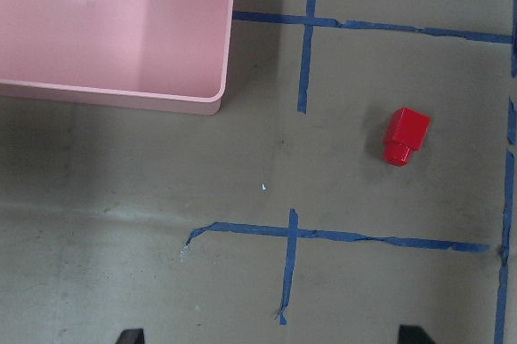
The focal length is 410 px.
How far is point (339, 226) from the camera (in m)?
0.459
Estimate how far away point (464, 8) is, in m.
0.468
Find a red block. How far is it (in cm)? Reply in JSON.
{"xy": [406, 134], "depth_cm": 43.0}
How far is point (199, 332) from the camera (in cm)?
45.4
